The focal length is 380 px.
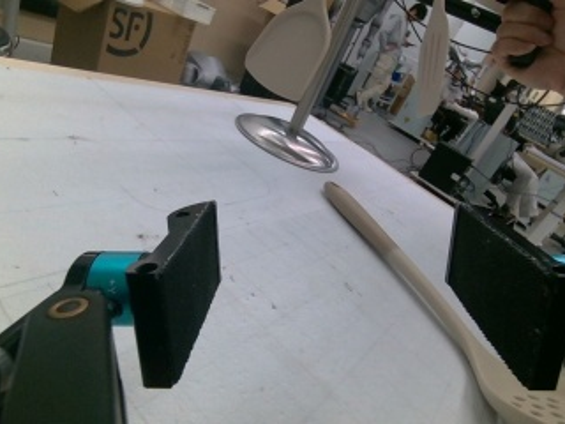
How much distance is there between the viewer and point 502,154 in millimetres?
3069

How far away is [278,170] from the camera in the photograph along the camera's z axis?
1.356 ft

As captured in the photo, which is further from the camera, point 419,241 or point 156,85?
point 156,85

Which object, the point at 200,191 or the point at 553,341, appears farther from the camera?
the point at 200,191

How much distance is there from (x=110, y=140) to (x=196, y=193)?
86mm

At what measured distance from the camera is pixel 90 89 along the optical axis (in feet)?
1.26

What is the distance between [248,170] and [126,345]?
0.773 feet

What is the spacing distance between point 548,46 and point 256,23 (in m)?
3.25

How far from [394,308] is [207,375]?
0.528 ft

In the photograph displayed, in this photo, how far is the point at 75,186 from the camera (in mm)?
245

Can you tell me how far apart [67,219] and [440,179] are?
3.16 metres

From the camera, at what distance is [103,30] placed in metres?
1.56

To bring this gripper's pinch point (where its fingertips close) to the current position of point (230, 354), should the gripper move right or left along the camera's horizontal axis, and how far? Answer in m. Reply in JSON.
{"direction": "left", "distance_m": 0.039}

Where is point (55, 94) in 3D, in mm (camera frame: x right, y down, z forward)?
(-198, -103, 341)

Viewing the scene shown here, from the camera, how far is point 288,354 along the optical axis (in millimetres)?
202

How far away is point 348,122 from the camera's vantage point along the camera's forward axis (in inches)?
143.82

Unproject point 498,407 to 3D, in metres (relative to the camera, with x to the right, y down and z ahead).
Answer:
(0.127, 0.115, 0.219)

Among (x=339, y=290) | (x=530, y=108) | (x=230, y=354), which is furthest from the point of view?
(x=530, y=108)

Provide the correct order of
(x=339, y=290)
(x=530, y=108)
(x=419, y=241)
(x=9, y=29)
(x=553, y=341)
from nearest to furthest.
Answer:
(x=553, y=341) < (x=339, y=290) < (x=419, y=241) < (x=9, y=29) < (x=530, y=108)

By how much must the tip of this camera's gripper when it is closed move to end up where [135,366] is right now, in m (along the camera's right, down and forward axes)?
(-0.076, 0.058, 0.050)

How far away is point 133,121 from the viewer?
0.36 metres

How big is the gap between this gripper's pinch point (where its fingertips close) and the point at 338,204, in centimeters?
27.5

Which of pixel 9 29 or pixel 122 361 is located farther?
pixel 9 29

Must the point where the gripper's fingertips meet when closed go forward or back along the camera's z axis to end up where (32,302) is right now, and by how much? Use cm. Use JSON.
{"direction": "forward", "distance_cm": 5.4}

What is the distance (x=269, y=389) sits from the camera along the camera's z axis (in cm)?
17.9

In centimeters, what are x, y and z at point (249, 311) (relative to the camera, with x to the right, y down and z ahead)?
(-1.8, 5.6, 21.7)

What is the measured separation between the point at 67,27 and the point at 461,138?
9.737 ft
